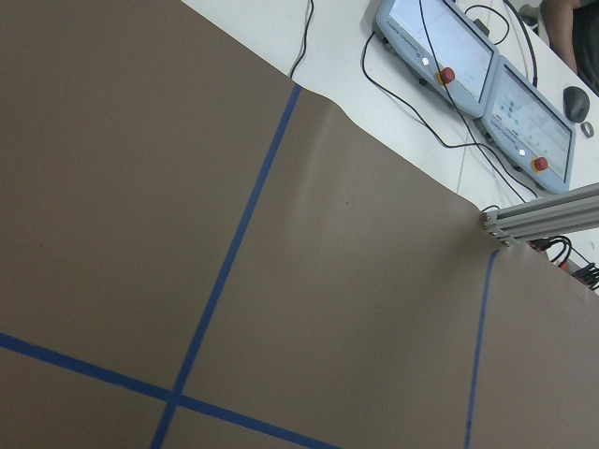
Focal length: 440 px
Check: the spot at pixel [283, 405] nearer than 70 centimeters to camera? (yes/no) yes
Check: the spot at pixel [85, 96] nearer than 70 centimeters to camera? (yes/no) yes
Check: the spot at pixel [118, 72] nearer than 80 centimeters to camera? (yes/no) yes
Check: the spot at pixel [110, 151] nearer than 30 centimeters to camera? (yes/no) no
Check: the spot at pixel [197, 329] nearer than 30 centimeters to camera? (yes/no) no
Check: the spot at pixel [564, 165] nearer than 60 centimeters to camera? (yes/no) no
